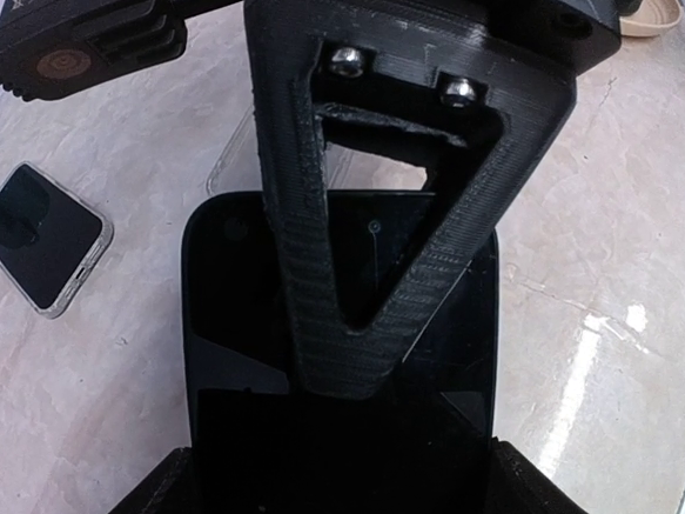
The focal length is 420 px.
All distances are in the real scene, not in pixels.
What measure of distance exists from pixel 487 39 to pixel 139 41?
0.081 m

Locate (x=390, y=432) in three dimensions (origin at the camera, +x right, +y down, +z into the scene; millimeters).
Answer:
(11, 39, 86)

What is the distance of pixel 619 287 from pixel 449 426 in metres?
0.155

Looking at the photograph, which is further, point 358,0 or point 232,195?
point 232,195

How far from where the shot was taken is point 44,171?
27.6cm

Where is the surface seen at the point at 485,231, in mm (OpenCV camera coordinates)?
(28, -5, 77)

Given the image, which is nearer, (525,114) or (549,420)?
(525,114)

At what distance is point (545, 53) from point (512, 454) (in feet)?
0.279

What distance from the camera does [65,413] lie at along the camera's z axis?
0.185 metres

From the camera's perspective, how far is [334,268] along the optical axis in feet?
0.276

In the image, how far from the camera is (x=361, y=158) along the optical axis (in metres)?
0.235

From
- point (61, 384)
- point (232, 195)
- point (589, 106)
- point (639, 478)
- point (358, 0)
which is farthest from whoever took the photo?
point (589, 106)

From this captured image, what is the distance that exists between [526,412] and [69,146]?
36.6 centimetres

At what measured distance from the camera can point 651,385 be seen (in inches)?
6.21

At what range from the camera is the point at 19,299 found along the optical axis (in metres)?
0.223

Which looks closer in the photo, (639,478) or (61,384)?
(639,478)

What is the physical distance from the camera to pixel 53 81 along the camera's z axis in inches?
3.49

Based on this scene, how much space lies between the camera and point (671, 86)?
243 mm

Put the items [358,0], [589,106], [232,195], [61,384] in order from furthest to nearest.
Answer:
1. [589,106]
2. [61,384]
3. [232,195]
4. [358,0]

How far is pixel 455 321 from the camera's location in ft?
0.289

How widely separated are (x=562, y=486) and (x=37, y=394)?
0.284 metres

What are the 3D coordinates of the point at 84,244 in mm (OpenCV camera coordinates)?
(-159, -9, 222)

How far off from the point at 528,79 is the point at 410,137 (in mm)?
31
